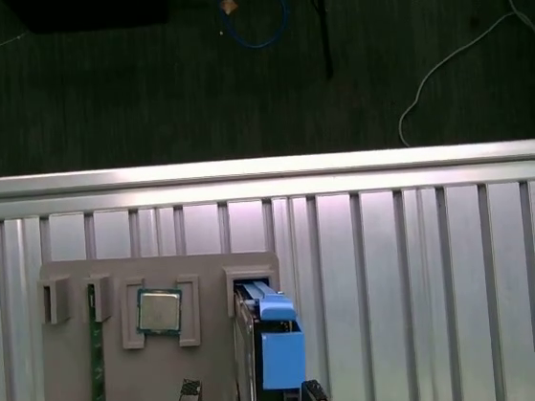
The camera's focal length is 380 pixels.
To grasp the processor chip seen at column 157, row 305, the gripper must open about 3.5 cm.
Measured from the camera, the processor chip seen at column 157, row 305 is 31.2 cm away.
